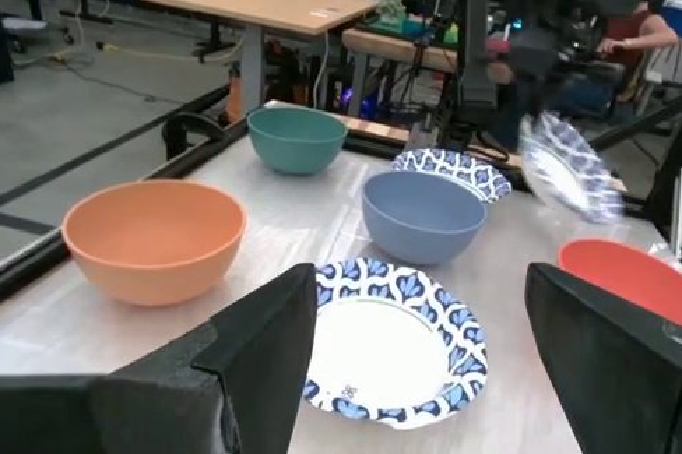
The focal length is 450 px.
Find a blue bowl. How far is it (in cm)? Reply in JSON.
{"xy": [424, 211], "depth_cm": 58.0}
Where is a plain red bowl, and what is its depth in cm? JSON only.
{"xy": [614, 266], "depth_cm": 52.8}
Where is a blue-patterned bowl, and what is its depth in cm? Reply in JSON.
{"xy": [398, 358], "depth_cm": 40.9}
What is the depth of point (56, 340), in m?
0.359
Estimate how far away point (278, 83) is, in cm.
246.5
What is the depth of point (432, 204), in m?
0.578
